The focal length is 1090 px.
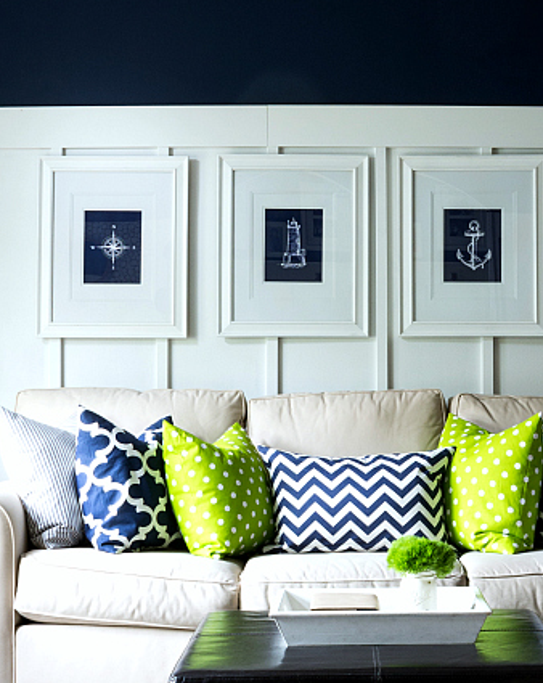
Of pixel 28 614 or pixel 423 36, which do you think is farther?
pixel 423 36

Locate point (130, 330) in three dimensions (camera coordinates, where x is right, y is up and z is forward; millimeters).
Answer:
(-523, 40, 4141)

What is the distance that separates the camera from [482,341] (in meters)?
4.08

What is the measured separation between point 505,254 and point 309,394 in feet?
3.03

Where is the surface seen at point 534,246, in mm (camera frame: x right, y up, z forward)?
(990, 358, 4057)

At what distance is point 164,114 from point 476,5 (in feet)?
4.12

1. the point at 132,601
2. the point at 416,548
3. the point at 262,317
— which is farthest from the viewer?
the point at 262,317

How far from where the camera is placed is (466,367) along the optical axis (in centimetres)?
409

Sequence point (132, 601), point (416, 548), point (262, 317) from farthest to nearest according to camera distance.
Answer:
1. point (262, 317)
2. point (132, 601)
3. point (416, 548)

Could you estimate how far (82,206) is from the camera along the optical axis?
4172 mm

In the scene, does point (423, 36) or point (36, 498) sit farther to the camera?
point (423, 36)

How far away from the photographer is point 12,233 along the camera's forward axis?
4.20 meters

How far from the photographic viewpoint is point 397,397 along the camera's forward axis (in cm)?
381

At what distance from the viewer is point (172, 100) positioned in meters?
4.19

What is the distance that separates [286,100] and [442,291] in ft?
3.05

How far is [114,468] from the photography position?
341cm

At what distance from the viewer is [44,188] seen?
13.7ft

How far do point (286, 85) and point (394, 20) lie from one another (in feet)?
1.58

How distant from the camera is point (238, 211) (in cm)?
414

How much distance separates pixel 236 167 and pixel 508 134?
3.38ft

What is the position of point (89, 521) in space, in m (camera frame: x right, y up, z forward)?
(-0.56, -0.56, 3.41)

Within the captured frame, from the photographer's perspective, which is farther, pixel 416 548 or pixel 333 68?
pixel 333 68

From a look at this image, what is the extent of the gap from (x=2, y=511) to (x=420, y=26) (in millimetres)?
2355
